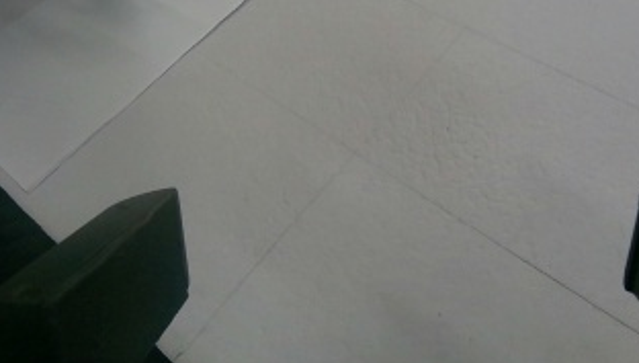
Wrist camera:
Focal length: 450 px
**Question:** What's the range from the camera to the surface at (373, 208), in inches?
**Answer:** About 7.2 in

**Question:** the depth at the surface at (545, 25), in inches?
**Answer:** About 8.4 in

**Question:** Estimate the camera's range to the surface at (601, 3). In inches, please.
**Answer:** About 8.5 in

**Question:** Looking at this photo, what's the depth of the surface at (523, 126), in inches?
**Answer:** About 7.5 in

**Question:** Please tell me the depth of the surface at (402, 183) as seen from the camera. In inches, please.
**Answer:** About 7.3 in

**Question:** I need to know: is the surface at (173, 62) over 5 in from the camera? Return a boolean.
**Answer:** True

